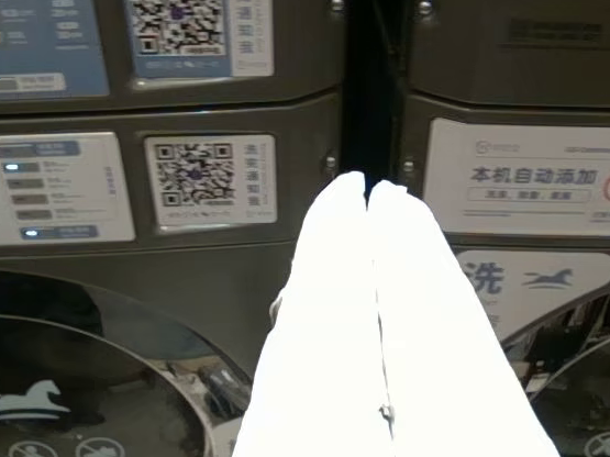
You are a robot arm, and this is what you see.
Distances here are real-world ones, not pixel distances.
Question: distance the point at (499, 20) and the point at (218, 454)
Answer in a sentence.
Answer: As the crow flies, the point at (499, 20) to the point at (218, 454) is 0.555m.

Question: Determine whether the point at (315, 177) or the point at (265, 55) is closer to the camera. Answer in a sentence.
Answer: Checking the point at (315, 177) against the point at (265, 55), the one with less depth is the point at (265, 55).

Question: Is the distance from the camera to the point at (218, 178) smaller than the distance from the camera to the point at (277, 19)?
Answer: no

